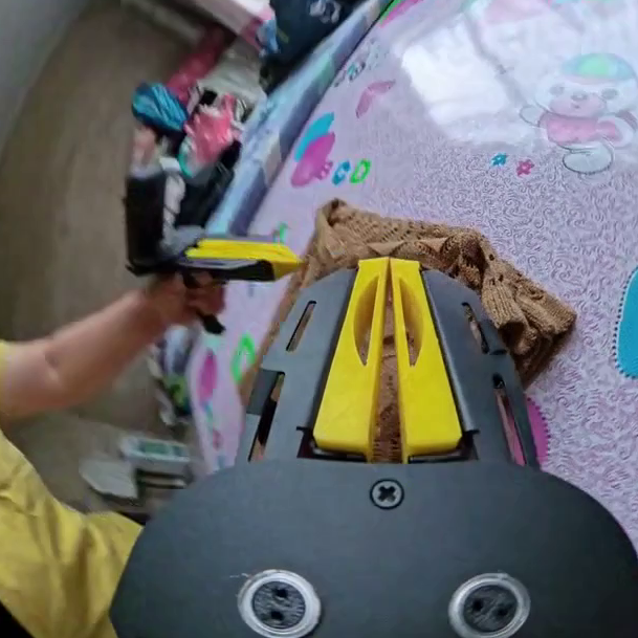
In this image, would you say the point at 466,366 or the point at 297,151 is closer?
the point at 466,366

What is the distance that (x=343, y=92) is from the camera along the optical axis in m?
0.561

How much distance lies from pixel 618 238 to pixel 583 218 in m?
0.033

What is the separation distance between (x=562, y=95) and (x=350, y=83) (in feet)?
1.808

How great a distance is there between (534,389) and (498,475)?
164 millimetres

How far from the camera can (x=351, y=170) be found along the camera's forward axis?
428 millimetres

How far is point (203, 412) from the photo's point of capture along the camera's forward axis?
2.237ft

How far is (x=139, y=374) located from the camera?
3.312m

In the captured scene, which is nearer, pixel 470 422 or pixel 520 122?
pixel 470 422

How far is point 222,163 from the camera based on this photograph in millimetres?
1049

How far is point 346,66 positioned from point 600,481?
3.118 feet

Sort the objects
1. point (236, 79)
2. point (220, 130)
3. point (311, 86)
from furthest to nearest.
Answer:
point (236, 79) > point (220, 130) > point (311, 86)

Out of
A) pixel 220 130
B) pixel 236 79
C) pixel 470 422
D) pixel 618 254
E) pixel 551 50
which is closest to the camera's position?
pixel 470 422

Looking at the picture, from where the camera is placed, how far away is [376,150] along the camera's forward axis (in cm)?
38.3

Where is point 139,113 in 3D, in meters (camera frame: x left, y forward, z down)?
(1.636, 1.905, -1.597)

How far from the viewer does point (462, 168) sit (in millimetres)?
249

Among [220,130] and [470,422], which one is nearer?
[470,422]

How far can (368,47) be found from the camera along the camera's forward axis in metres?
0.548

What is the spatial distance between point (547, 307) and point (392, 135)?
0.339m

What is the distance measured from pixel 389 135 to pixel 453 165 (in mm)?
158

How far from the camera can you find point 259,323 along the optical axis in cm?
54.3

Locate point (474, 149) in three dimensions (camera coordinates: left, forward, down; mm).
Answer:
(-156, 239, -173)

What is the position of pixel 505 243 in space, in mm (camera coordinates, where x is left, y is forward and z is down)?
(-150, 201, -58)
